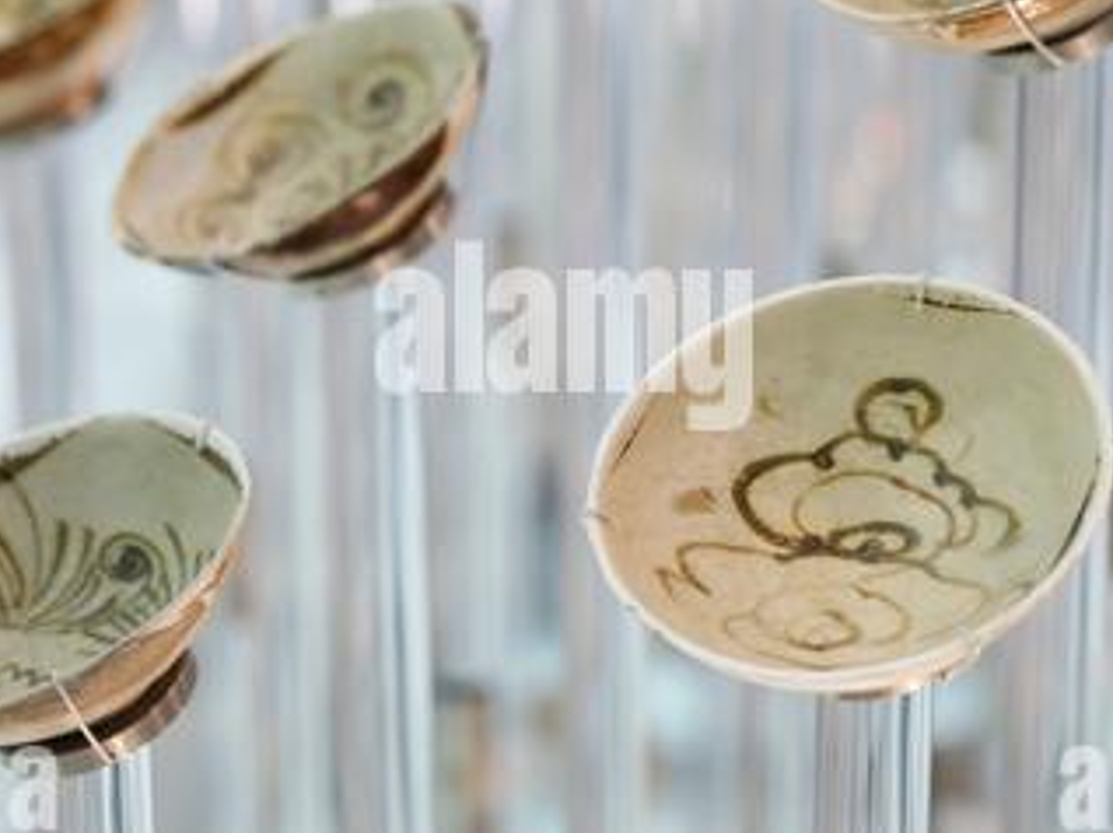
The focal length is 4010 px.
From where the camera sits, does the glazed ceramic bowl seen at (855, 488) lie nearer than pixel (418, 299)? (Y/N)

Y.

what is distance of pixel (796, 376) to the camera
[feet]

3.8 ft.

What's the length of the vector from pixel (418, 299) to the glazed ceramic bowl seen at (855, 488), in feet?

1.0 ft.

Is the separation between pixel (117, 477) and the camera under 2.1 ft? (Y/N)

N.

